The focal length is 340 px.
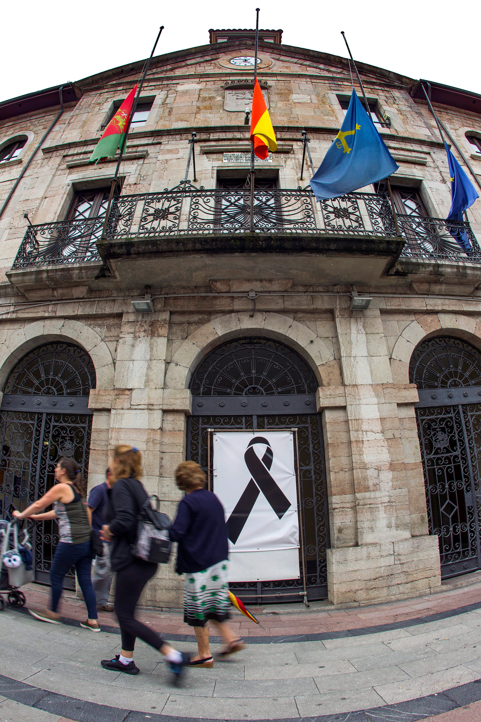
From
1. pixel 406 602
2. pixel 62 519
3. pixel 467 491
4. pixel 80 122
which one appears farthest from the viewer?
pixel 80 122

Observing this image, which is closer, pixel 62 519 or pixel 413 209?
pixel 62 519

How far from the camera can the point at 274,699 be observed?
246 cm

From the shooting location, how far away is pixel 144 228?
6758mm

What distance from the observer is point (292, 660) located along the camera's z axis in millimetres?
3107

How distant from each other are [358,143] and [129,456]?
671 cm

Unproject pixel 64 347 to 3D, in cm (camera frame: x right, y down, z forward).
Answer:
(-346, -26, 664)

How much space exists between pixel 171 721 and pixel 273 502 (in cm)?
302

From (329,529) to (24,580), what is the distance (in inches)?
163

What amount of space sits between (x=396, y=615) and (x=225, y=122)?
1090 cm

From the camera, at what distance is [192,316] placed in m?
6.31

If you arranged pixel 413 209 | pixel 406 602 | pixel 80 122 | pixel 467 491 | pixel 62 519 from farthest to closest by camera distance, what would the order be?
pixel 80 122, pixel 413 209, pixel 467 491, pixel 406 602, pixel 62 519

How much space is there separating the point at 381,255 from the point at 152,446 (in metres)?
4.95

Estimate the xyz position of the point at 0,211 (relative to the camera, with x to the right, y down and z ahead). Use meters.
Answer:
(-5.84, -3.63, 8.23)

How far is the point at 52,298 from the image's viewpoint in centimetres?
669

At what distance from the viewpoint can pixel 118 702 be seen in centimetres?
232

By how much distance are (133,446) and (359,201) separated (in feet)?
22.3

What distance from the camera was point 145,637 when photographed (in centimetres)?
241

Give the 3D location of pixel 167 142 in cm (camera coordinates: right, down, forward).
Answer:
(-183, -549, 849)

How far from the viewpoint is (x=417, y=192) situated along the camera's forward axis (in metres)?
8.47

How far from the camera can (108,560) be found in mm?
4133

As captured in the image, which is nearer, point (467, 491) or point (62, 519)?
point (62, 519)

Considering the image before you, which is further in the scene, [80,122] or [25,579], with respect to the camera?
[80,122]
